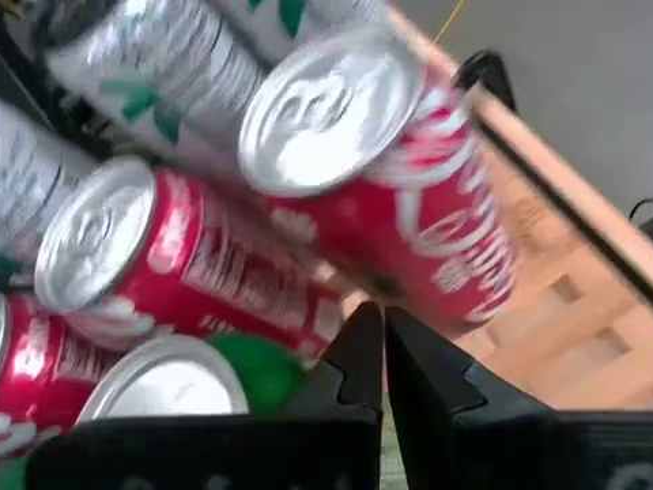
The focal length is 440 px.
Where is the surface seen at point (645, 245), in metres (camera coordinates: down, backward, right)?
(0.000, -0.313, 0.238)

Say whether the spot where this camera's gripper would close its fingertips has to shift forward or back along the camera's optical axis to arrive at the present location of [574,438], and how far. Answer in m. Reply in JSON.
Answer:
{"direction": "back", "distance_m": 0.075}

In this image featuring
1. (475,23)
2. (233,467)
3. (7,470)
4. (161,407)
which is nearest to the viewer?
(233,467)

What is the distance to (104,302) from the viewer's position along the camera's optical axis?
0.439 feet

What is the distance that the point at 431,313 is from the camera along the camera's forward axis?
15.8cm

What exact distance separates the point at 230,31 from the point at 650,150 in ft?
4.321

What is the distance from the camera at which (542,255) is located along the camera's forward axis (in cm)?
19.1

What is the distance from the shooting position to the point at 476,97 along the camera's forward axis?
441mm

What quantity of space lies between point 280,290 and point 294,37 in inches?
3.75

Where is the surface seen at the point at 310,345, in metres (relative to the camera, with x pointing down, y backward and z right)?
(0.044, -0.194, -0.007)

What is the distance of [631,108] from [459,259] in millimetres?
1393

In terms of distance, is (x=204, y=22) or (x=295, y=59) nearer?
(x=295, y=59)

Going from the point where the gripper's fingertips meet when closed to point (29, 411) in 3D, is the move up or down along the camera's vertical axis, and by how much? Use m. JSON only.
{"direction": "down", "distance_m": 0.035}

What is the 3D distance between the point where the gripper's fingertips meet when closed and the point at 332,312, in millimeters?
106

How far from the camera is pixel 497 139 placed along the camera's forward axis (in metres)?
0.417

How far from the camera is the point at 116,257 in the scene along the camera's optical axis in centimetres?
13.5

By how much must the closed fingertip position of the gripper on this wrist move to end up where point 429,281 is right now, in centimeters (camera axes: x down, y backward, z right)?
(-0.7, -2.8, 1.6)

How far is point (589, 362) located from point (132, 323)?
0.546 ft

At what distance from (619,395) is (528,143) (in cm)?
29.8

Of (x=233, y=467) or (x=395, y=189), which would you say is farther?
(x=395, y=189)

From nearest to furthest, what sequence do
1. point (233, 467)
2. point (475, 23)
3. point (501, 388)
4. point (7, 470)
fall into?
1. point (233, 467)
2. point (501, 388)
3. point (7, 470)
4. point (475, 23)

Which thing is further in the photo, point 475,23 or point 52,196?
point 475,23

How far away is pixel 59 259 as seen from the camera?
0.488 feet

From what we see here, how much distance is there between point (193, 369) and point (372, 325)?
1.76 inches

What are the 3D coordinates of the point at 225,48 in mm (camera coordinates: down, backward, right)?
(-70, -157, -36)

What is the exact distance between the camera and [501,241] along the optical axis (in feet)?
0.502

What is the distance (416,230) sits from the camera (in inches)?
4.48
